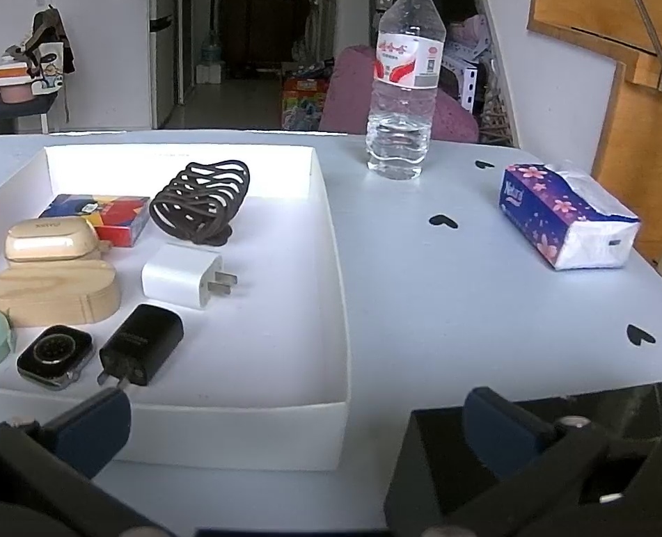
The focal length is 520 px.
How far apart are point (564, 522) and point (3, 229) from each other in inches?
16.81

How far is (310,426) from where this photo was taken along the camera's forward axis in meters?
0.207

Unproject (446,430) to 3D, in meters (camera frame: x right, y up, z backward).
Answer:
(0.041, -0.057, -0.173)

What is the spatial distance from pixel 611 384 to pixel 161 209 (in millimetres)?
336

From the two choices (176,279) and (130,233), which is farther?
(130,233)

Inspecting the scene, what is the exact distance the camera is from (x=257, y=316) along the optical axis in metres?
0.325

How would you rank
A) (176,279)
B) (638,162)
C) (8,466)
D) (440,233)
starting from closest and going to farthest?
1. (8,466)
2. (176,279)
3. (440,233)
4. (638,162)

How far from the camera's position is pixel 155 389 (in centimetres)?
26.1

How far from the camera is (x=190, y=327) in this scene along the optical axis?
30.8 centimetres

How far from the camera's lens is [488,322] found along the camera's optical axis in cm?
34.1

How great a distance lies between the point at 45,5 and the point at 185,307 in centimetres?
278.3

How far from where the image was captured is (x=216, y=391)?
0.266m

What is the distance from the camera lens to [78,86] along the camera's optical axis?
2493mm

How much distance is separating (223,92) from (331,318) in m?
3.733

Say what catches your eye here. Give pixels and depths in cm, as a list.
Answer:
- dark box (436, 462): 15.9 cm

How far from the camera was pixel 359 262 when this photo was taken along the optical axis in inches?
15.46

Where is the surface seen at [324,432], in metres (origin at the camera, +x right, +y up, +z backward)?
(-0.002, -0.069, -0.210)

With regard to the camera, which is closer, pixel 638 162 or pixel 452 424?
pixel 452 424
